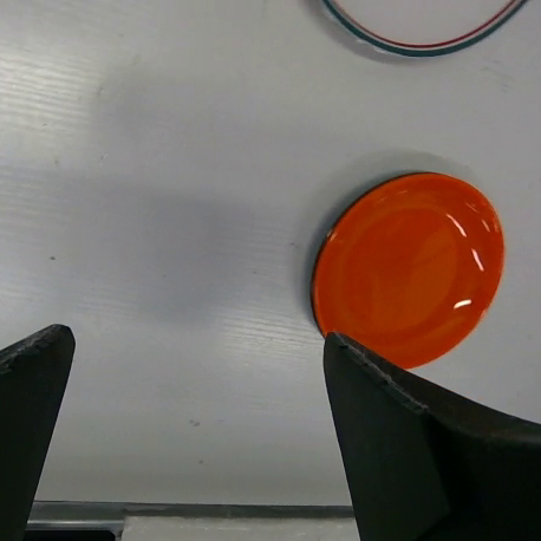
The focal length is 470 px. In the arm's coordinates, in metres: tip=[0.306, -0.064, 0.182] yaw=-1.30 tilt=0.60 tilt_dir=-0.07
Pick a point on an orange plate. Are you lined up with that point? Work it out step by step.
Orange plate: at (409, 268)
Where the gripper would land, going straight down: (148, 233)
Gap right in the picture ≈ 0.194 m
Gap up in the picture ≈ -0.033 m
Picture right, in the arm's axes = (cos(yaw), sin(yaw)) = (cos(-1.30), sin(-1.30)) = (0.267, -0.964)
Picture up, in the arm's axes = (-sin(yaw), cos(yaw)) = (0.964, 0.267)
Move = gap right × picture right + gap up × picture up = 0.194 × (0.267, -0.964) + (-0.033) × (0.964, 0.267) = (0.020, -0.196) m
Target = tip + move = (0.306, -0.064) + (0.020, -0.196) = (0.326, -0.260) m
Length of the move = √(0.020² + (-0.196)²) = 0.197 m
Lined up (within 0.02 m)? 0.197 ≥ 0.02, so no
